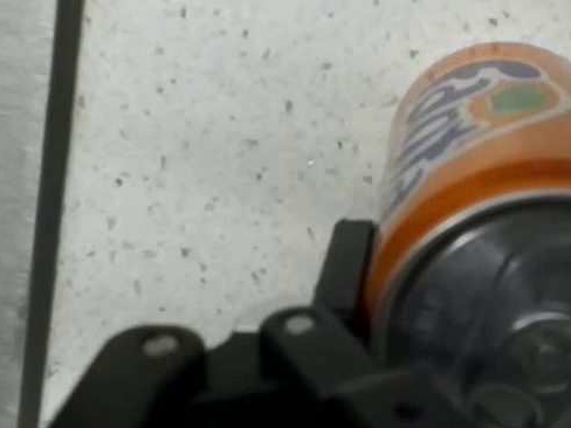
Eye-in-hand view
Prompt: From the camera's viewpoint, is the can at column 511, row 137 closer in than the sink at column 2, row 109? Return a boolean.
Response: true

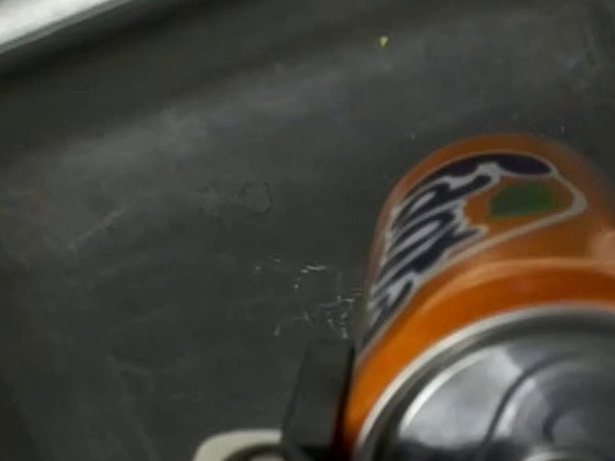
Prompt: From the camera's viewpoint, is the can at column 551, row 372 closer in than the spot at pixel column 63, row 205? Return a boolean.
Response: true

